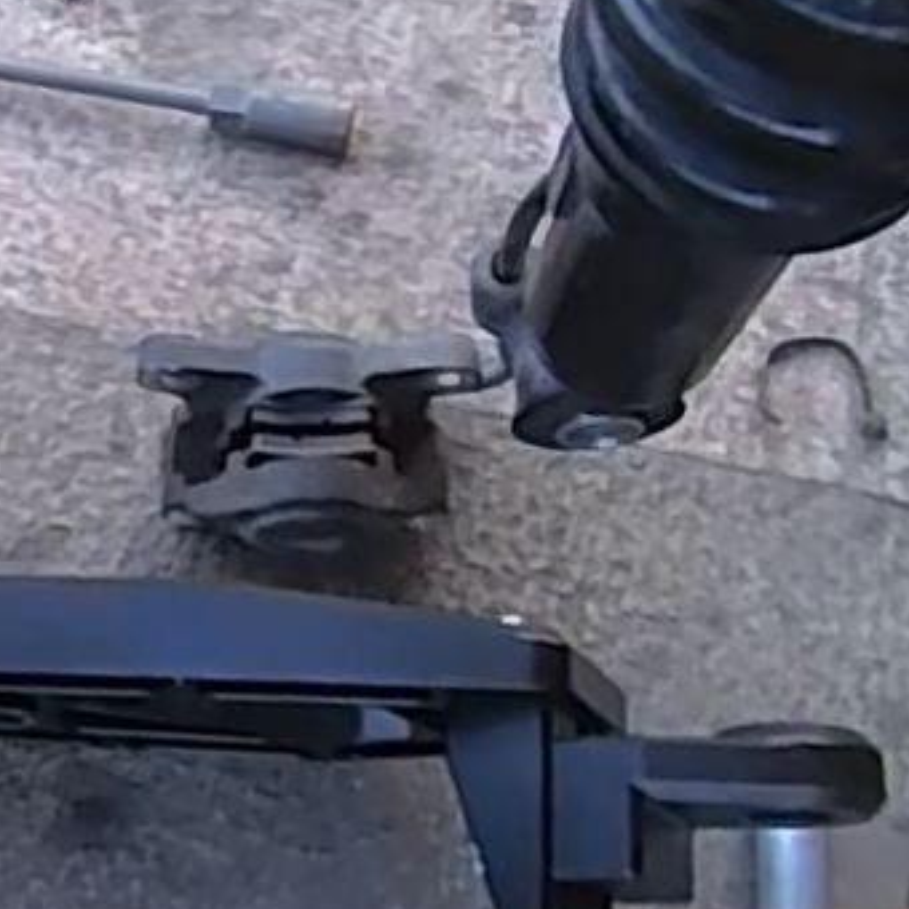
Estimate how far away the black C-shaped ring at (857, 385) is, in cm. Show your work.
Edge pixels: (759, 417), (886, 417)
True span ≈ 4.2 cm
Span in the image = 886 − 759 = 127 px
Focal length ≈ 1680 px
Distance from the camera = focal length × true span ÷ span in the image = 1680 × 4.2 ÷ 127 = 55.6 cm
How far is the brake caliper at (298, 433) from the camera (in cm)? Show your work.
Edge pixels: (137, 382), (505, 375)
True span ≈ 11.4 cm
Span in the image = √((505 − 137)² + (382 − 375)²) = 368 px
Distance from the camera = focal length × true span ÷ span in the image = 1680 × 11.4 ÷ 368 = 52.0 cm
